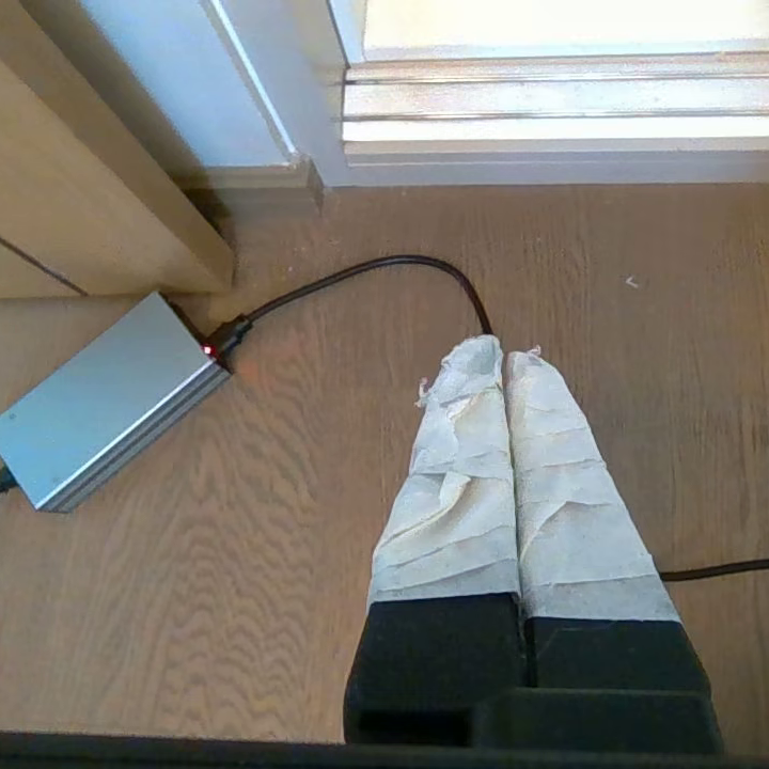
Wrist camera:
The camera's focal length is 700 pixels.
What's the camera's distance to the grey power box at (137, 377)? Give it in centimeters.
67.9cm
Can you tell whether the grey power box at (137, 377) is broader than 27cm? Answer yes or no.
no
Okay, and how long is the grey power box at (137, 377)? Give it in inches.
8.5in
